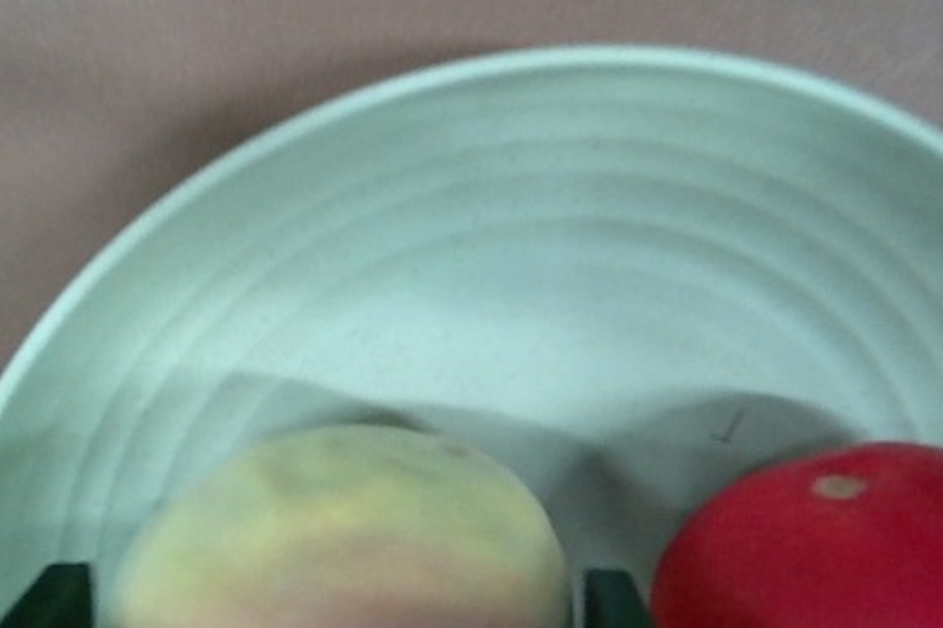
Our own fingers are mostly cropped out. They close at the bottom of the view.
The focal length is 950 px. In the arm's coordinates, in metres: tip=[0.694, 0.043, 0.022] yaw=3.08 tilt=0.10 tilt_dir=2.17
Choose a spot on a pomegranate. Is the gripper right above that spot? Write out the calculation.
Pomegranate: pixel (927, 609)
Going straight down, the gripper lands at: (346, 599)
Gap right in the picture ≈ 0.080 m
Gap up in the picture ≈ 0.016 m
Picture right, in the arm's axes = (cos(yaw), sin(yaw)) = (cos(3.08), sin(3.08)) = (-0.998, 0.062)
Picture up, in the arm's axes = (-sin(yaw), cos(yaw)) = (-0.062, -0.998)
Move = gap right · picture right + gap up · picture up = 0.080 · (-0.998, 0.062) + 0.016 · (-0.062, -0.998) = (-0.081, -0.011) m
New position = tip + move = (0.694, 0.043) + (-0.081, -0.011) = (0.613, 0.032) m
Distance to move = √((-0.081)² + (-0.011)²) = 0.082 m
Lined up (within 0.02 m)? 0.082 ≥ 0.02, so no
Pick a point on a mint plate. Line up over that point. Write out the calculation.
Mint plate: pixel (598, 217)
Going straight down, the gripper lands at: (346, 599)
Gap right in the picture ≈ 0.048 m
Gap up in the picture ≈ 0.063 m
Picture right, in the arm's axes = (cos(yaw), sin(yaw)) = (cos(3.08), sin(3.08)) = (-0.998, 0.062)
Picture up, in the arm's axes = (-sin(yaw), cos(yaw)) = (-0.062, -0.998)
Move = gap right · picture right + gap up · picture up = 0.048 · (-0.998, 0.062) + 0.063 · (-0.062, -0.998) = (-0.052, -0.060) m
New position = tip + move = (0.694, 0.043) + (-0.052, -0.060) = (0.642, -0.017) m
Distance to move = √((-0.052)² + (-0.060)²) = 0.079 m
Lined up already (within 0.02 m)? 0.079 ≥ 0.02, so no
